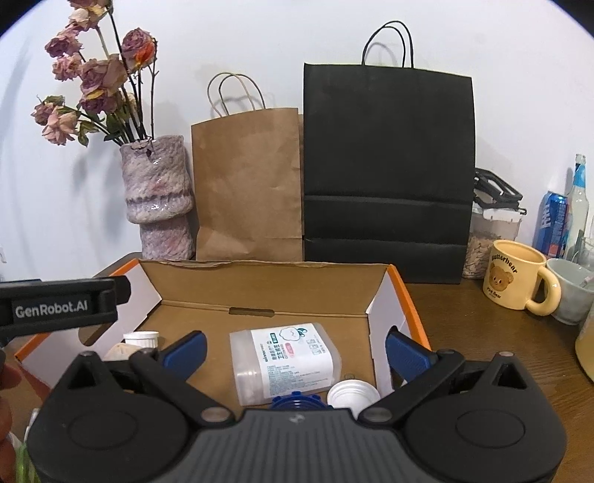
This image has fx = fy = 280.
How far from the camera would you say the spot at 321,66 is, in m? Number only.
0.310
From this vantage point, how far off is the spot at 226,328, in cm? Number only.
30.8
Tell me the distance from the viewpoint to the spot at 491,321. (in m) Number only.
0.292
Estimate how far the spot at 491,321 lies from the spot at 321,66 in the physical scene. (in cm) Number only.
41.4
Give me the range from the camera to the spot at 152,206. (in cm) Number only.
41.6
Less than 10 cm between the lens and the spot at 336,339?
nope
